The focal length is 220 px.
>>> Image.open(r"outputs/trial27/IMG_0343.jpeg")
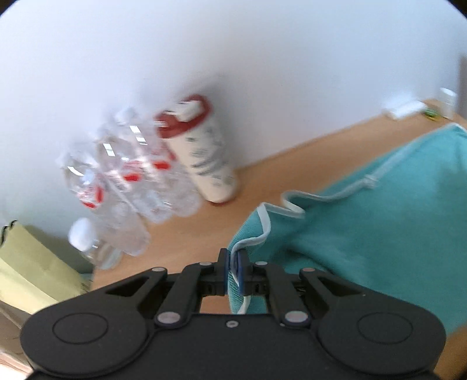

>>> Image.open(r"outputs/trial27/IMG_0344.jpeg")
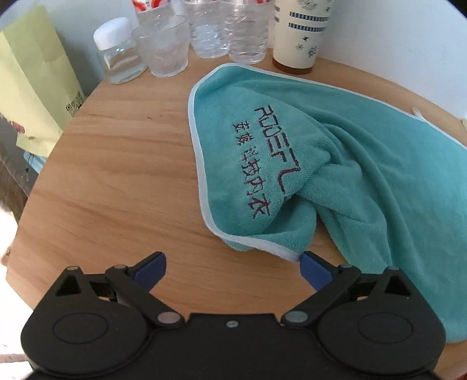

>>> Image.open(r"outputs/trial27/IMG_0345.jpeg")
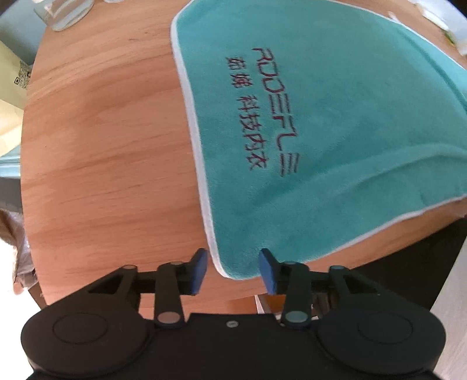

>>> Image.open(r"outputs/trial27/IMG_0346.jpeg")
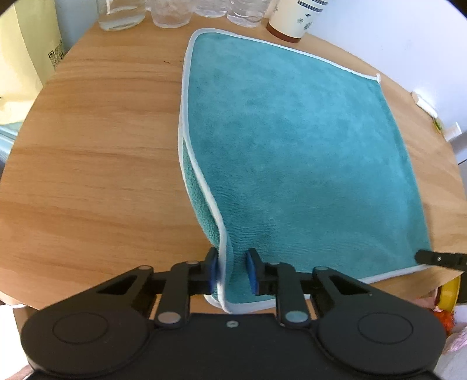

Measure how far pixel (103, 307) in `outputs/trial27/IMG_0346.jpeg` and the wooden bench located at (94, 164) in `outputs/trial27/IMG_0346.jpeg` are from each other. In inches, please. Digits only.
5.0
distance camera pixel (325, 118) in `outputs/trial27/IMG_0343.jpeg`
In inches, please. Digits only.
15.7
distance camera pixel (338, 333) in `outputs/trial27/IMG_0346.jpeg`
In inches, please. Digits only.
1.9
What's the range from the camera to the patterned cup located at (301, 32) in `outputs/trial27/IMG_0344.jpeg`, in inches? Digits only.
8.5
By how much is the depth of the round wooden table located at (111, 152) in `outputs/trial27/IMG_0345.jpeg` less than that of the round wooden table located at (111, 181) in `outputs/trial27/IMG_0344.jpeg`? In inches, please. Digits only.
2.1
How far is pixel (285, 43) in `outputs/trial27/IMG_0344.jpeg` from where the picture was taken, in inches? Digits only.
9.6
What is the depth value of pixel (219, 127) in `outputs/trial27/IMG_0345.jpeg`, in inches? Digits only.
6.5
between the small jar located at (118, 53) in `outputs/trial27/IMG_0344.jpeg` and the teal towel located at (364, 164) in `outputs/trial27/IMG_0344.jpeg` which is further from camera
small jar
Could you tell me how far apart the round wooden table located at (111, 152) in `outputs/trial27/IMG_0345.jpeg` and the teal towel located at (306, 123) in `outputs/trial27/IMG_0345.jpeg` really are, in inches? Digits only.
6.7
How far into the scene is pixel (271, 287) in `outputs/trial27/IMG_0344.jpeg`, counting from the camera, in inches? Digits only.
6.6
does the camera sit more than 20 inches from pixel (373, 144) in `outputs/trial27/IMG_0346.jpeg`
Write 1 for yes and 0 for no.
0
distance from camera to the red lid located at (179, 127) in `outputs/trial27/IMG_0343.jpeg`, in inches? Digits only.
10.4
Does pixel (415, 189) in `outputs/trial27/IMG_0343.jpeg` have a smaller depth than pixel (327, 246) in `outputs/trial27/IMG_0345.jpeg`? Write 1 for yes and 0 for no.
0
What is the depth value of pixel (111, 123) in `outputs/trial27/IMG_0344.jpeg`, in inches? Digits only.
10.1
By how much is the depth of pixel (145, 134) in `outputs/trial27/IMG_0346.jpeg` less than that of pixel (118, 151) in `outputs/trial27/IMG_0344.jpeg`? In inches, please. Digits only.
2.9
